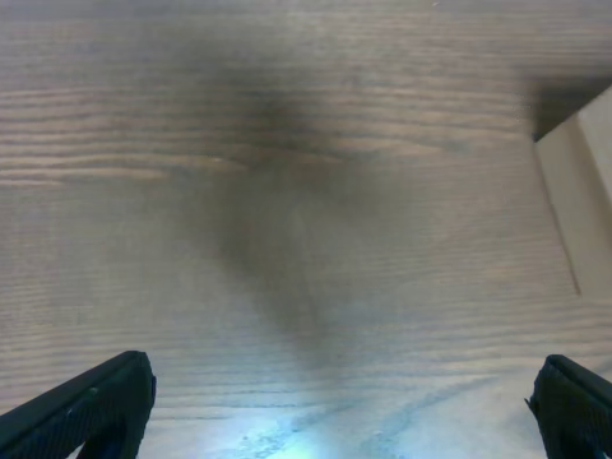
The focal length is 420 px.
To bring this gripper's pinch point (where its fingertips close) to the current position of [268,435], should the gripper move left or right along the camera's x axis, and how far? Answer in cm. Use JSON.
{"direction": "left", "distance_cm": 3.3}

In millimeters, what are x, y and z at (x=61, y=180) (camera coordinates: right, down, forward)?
(-184, -37, 328)

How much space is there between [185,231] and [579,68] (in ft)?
1.24

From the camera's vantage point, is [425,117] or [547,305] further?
[425,117]

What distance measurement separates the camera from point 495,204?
1.086 feet

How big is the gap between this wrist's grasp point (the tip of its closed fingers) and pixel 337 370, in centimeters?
21.8

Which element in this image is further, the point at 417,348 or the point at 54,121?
the point at 54,121

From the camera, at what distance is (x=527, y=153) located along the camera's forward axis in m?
0.34

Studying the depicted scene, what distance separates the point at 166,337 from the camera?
0.999 feet

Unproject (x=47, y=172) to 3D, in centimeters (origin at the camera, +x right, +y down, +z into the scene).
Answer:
(-19.5, -4.3, 32.9)

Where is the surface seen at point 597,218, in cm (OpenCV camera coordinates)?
(20.8, -0.8, 27.8)

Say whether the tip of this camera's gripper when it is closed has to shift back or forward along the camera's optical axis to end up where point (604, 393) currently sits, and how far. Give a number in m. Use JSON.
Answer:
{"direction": "back", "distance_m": 0.025}

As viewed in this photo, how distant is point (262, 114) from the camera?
13.52 inches

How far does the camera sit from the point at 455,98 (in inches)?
13.81

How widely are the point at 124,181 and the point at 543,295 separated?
0.34 meters

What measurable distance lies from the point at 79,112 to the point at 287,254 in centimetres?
19.9

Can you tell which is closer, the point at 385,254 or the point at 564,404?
the point at 564,404

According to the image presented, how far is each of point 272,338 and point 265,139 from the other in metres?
0.16

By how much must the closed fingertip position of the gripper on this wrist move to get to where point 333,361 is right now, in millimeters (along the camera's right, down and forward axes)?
(14, 63, 208)

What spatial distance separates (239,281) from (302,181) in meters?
0.09

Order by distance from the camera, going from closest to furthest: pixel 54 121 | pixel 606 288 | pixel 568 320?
pixel 606 288 < pixel 568 320 < pixel 54 121

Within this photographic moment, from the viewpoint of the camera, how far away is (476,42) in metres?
0.36

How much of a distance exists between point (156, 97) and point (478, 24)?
0.29 metres

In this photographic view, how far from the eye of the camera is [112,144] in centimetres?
33.5

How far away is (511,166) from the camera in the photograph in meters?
0.34

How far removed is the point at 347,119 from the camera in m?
0.34

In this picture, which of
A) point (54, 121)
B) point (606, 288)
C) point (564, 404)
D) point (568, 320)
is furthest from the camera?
point (54, 121)
